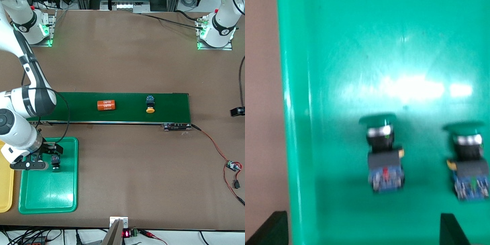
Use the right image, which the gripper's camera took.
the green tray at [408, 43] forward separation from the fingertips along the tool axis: 13.4 cm
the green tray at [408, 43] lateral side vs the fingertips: right
